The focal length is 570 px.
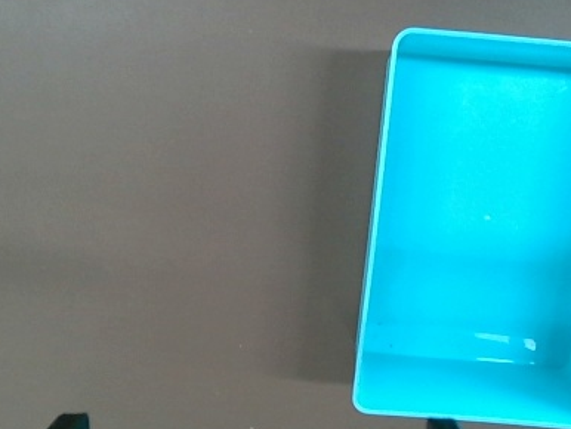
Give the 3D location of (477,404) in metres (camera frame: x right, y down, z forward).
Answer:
(0.172, 0.170, 0.504)

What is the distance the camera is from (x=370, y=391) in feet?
1.700

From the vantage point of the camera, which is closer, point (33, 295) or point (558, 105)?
point (558, 105)

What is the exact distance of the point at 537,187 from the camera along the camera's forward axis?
1.804 ft

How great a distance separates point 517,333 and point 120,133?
1.463 ft

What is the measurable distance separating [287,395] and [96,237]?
0.843 feet

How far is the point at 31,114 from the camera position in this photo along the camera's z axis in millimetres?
560

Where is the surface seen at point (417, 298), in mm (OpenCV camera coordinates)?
(135, 85, 578)

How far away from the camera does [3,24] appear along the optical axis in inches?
21.44

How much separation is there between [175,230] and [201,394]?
180mm

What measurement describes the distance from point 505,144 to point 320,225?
194mm

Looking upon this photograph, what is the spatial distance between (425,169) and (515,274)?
5.60 inches

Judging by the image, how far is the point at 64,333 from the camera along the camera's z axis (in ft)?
1.975

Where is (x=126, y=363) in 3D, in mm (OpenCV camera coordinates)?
(-168, 157, 605)

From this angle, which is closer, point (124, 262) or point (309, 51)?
point (309, 51)

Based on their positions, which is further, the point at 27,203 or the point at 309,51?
the point at 27,203

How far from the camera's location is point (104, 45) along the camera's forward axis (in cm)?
54.4

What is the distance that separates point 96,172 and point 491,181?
38.6cm

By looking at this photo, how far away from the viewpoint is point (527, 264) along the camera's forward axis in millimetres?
565

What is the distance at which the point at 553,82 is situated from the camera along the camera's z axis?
1.741 feet

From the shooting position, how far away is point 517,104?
536mm
